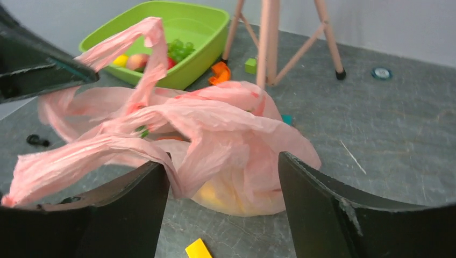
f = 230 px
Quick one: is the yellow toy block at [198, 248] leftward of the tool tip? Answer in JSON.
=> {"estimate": true}
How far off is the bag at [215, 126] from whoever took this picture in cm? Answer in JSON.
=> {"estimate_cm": 17.2}
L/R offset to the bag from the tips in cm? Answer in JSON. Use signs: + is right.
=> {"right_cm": -0.7}
